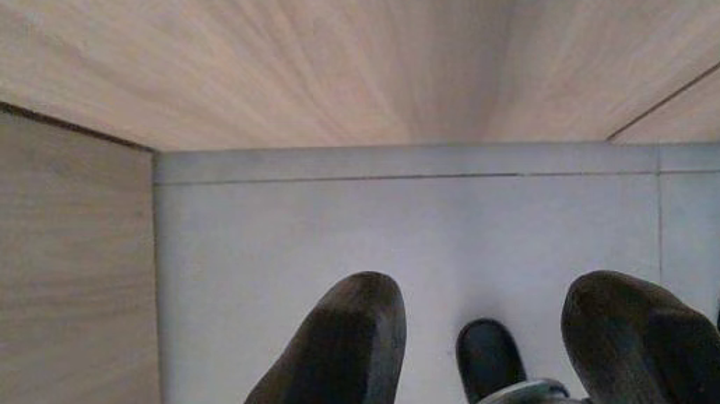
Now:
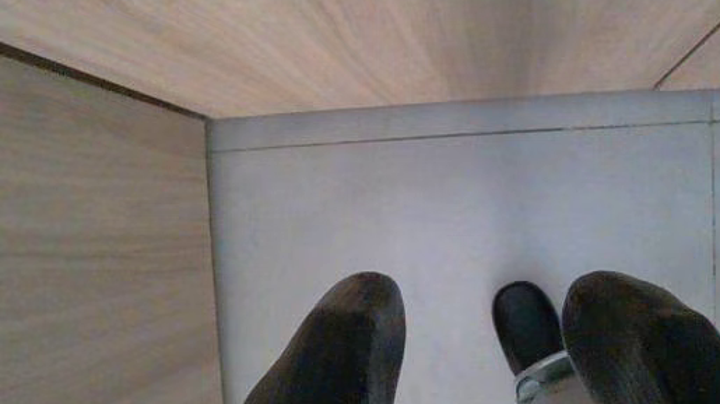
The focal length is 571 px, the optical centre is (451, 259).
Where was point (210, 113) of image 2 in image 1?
[158, 147]
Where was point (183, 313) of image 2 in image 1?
[123, 357]
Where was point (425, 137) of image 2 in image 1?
[383, 178]
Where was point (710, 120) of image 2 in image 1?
[657, 172]
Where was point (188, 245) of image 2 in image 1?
[129, 284]
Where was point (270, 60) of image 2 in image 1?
[230, 105]
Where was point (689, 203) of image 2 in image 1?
[638, 249]
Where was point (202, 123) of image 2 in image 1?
[148, 156]
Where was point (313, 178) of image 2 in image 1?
[266, 215]
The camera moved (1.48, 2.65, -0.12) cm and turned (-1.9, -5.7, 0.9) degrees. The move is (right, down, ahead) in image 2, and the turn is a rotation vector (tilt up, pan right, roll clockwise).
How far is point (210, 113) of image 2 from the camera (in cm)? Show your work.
In image 1: (158, 147)
Lens distortion: small
With the camera's turn undone = (158, 147) rotated by (1.9, 5.7, -0.9) degrees = (223, 137)
Shift in y = 137 − 113 = 24 px
Pixels from centre = 137 − 259 = -122 px
Depth = (focal length × move down − pixels from centre × move ahead) / shift = (571 × 2.65 − (-122) × (-0.12)) / 24 = (1513.15 − 14.64) / 24 = 1498.51 / 24 = 62.4 cm
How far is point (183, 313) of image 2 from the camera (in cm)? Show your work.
In image 1: (123, 357)
Lens distortion: small
With the camera's turn undone = (123, 357) rotated by (1.9, 5.7, -0.9) degrees = (197, 338)
Shift in y = 338 − 313 = 25 px
Pixels from centre = 338 − 259 = 79 px
Depth = (focal length × move down − pixels from centre × move ahead) / shift = (571 × 2.65 − 79 × (-0.12)) / 25 = (1513.15 − (-9.48)) / 25 = 1522.63 / 25 = 60.9 cm
